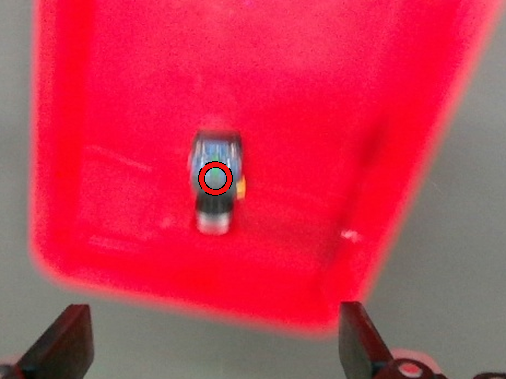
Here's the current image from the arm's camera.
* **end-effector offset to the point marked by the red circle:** 0.9 centimetres left, 4.6 centimetres up and 12.5 centimetres forward.
